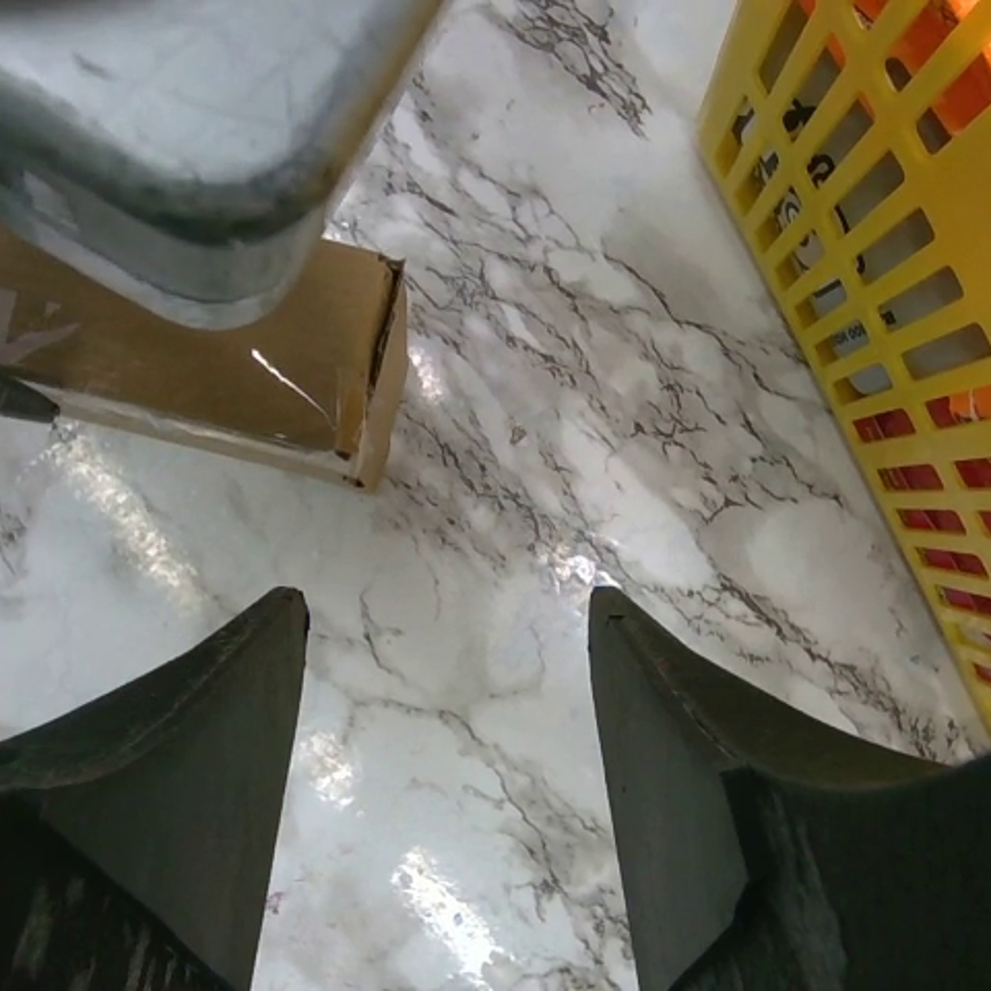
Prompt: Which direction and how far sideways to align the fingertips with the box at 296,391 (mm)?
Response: Something like 35 mm left.

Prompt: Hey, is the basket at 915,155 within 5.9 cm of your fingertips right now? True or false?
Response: False

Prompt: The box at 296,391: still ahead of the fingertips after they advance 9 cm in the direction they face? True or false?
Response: False

